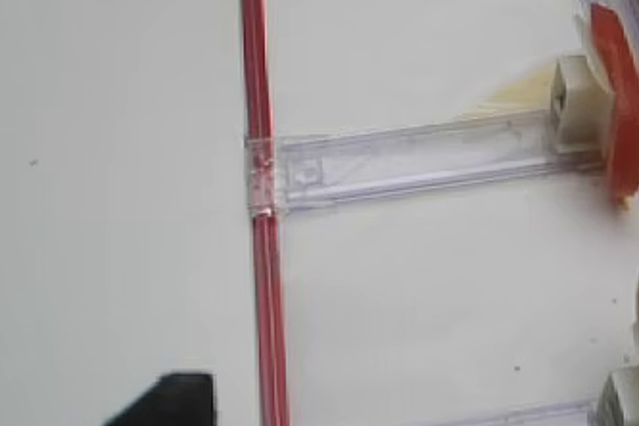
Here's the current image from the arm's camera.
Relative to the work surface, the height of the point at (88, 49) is 0.0cm.
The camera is 32.8cm above the work surface.
